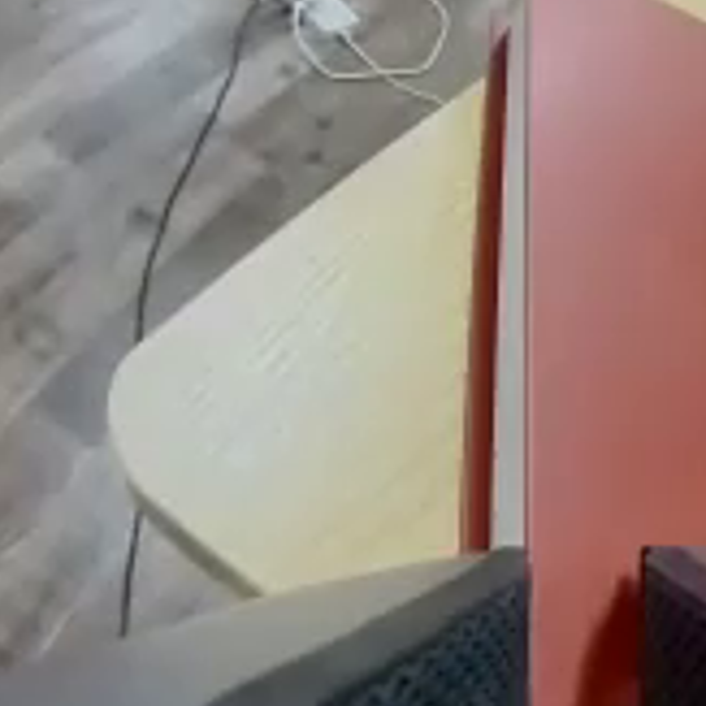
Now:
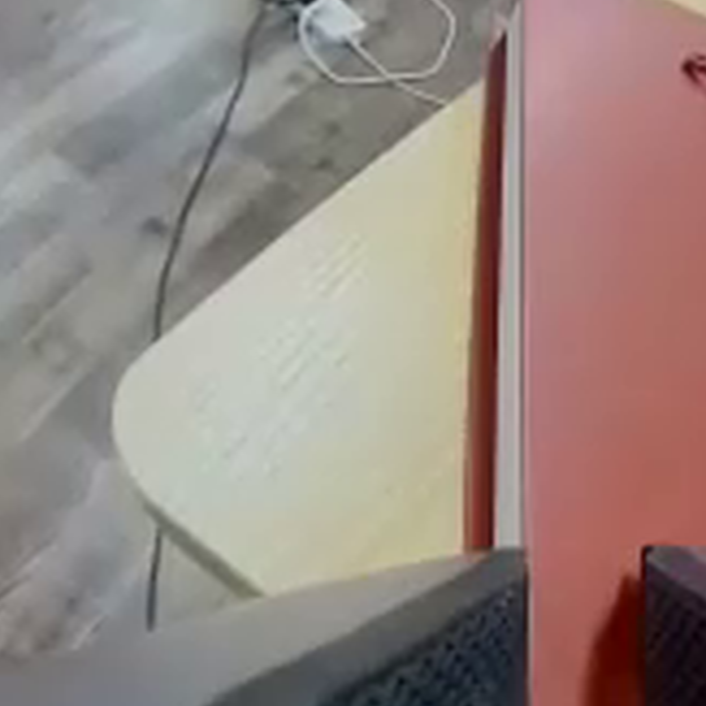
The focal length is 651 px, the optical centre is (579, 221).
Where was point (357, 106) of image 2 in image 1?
[347, 100]
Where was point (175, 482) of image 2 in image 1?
[169, 477]
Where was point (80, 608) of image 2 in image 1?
[56, 597]
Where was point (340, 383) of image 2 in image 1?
[334, 379]
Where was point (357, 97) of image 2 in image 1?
[348, 91]
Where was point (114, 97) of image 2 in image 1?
[105, 83]
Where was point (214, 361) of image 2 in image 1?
[209, 354]
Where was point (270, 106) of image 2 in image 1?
[260, 97]
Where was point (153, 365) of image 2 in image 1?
[147, 359]
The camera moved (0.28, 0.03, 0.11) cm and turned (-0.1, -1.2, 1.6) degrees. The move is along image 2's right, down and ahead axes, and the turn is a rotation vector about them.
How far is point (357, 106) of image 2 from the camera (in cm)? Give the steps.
In image 1: (347, 100)
Lens distortion: too large to triangulate
Estimated depth ≈ 116.7 cm
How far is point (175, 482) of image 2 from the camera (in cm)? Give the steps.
In image 1: (169, 477)
Lens distortion: too large to triangulate
Estimated depth ≈ 11.3 cm
